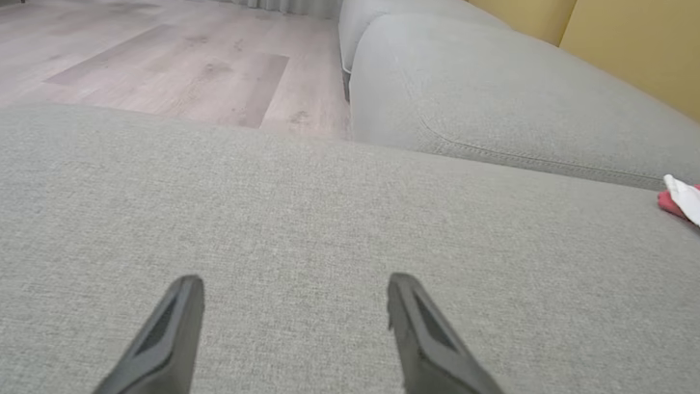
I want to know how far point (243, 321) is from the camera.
7.5 inches
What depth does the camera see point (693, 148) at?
27.5 inches
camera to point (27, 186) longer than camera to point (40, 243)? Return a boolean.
True
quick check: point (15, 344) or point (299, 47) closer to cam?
Point (15, 344)
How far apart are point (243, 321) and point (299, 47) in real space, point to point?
98.2 inches
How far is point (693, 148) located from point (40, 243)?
31.1 inches
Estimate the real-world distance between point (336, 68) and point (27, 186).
82.1 inches
